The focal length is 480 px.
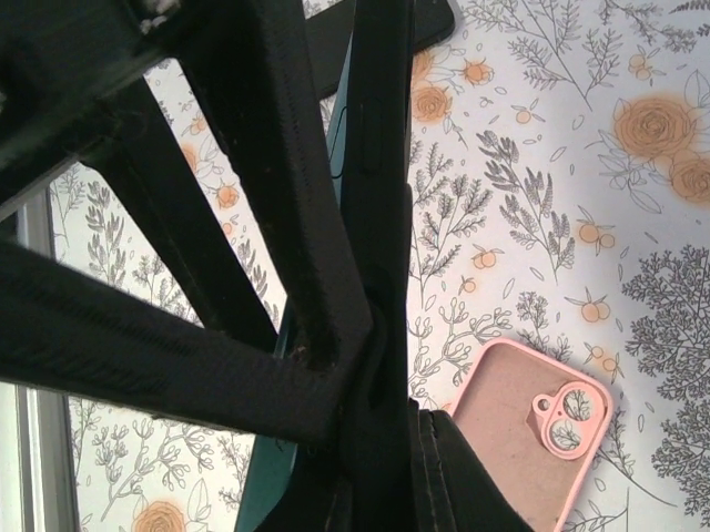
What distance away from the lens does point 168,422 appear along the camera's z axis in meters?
0.329

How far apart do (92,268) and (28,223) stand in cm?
8.7

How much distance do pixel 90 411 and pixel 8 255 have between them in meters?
0.370

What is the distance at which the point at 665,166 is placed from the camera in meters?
0.271

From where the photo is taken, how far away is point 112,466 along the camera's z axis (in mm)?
334

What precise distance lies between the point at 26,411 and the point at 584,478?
1.267 feet

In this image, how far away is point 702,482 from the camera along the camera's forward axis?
227 millimetres

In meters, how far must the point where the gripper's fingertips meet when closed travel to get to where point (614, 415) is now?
0.207

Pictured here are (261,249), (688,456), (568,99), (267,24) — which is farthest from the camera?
(261,249)

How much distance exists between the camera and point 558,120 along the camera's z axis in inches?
11.74

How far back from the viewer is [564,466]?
0.806 feet

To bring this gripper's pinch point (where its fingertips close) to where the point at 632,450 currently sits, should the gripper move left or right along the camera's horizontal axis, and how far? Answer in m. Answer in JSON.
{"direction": "right", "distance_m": 0.139}

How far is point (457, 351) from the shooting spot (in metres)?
0.281

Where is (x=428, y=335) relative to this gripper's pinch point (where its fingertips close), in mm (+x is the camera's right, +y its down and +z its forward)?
(38, 7, 194)

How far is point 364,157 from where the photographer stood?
0.277 feet

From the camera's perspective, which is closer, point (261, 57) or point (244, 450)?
point (261, 57)

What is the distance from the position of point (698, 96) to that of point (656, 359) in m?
0.162

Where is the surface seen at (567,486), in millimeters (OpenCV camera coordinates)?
(112, 116, 243)

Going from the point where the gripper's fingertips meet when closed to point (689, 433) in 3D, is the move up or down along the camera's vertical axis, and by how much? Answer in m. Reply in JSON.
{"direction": "down", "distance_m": 0.052}

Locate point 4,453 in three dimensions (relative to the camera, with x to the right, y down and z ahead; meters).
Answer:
(-0.257, 0.138, 0.361)

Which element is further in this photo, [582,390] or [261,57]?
[582,390]

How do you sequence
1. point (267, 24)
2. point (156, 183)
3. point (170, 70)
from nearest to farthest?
1. point (267, 24)
2. point (156, 183)
3. point (170, 70)

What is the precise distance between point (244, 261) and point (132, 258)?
98mm

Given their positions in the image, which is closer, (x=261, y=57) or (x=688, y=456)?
(x=261, y=57)

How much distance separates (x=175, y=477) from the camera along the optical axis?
317 millimetres

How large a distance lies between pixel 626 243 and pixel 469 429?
0.460 ft

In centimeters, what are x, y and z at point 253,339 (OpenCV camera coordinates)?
(-2.0, 1.5, 9.8)
